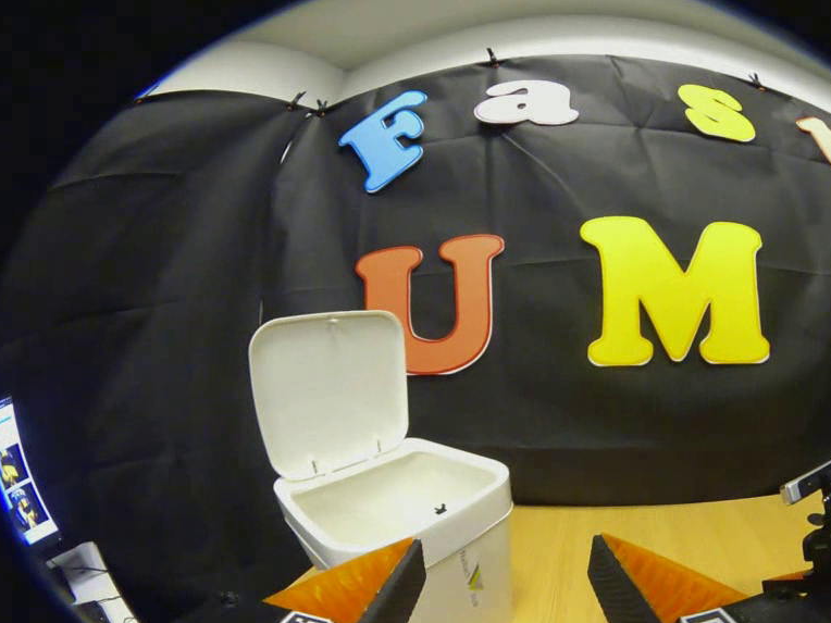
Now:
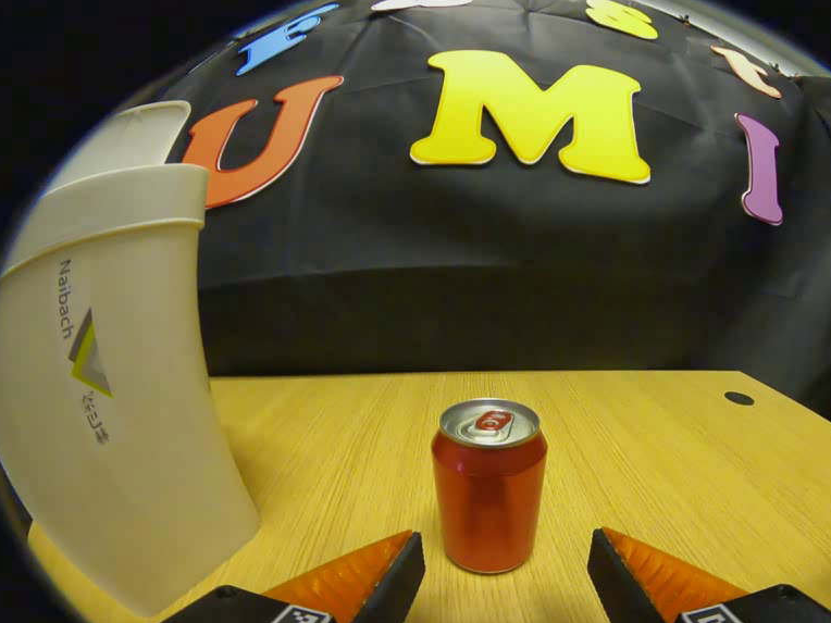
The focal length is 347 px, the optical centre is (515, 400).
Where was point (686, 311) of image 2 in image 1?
[791, 455]
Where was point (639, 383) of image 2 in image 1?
[750, 516]
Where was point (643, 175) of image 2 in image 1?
[764, 353]
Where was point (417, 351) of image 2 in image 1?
[593, 496]
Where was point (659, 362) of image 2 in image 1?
[768, 494]
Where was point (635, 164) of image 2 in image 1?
[758, 344]
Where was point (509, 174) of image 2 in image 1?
[662, 370]
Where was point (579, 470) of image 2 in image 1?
hidden
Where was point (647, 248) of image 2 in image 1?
[764, 416]
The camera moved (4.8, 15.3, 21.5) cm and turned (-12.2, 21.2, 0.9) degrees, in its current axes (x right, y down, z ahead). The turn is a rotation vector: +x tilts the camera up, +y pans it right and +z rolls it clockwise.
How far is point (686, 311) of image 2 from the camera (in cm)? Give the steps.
Same point in image 1: (791, 455)
Lens distortion: too large to triangulate
Estimated depth ≈ 51.5 cm
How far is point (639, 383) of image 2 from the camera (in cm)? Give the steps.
Same point in image 1: (750, 516)
Lens distortion: too large to triangulate
Estimated depth ≈ 51.5 cm
